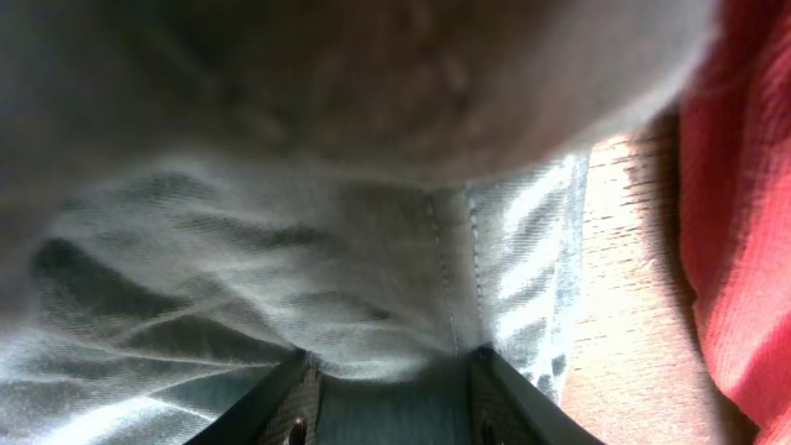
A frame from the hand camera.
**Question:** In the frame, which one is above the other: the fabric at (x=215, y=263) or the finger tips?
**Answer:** the fabric at (x=215, y=263)

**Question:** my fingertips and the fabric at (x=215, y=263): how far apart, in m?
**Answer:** 0.048 m

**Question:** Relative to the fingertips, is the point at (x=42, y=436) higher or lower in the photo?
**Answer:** lower

